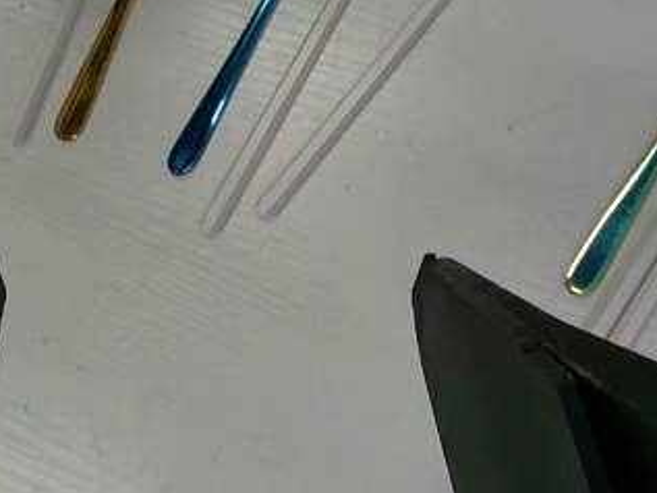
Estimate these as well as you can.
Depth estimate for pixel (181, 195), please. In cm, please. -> Around 31.0 cm.
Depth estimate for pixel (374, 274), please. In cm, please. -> Around 30.6 cm.
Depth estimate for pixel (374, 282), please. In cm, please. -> Around 30.5 cm.
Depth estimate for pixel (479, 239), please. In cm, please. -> Around 30.5 cm.
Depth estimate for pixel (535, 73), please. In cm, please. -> Around 30.8 cm.
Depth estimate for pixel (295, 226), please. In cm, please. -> Around 30.8 cm.
